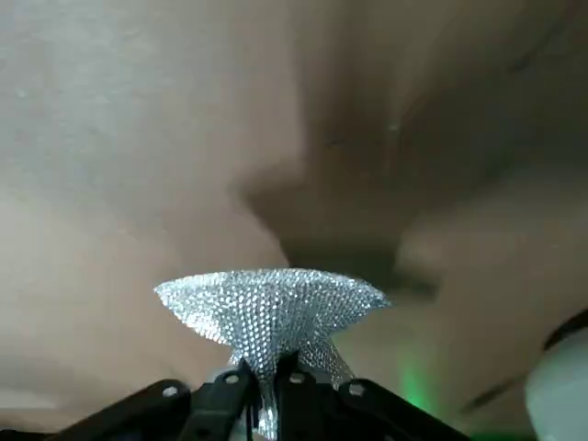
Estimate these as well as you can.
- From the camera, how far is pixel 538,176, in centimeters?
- 12.3 centimeters
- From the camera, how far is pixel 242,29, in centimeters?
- 9.1 centimeters
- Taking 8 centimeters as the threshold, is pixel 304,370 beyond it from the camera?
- Yes
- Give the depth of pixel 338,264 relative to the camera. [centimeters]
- 17.3 centimeters
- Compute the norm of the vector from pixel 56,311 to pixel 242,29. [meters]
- 0.240 meters
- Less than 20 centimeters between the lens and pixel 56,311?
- No
